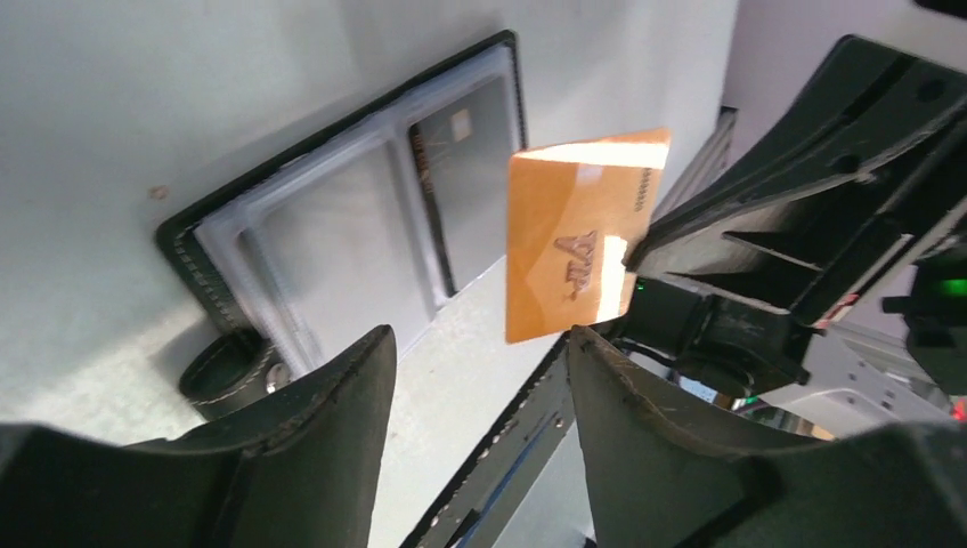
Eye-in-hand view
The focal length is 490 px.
How far should you strafe to line up with the orange credit card at x=582, y=234?
right by 3 centimeters

Determine the axial distance between the fingertips and the orange credit card at x=582, y=234.
roughly 4 centimeters

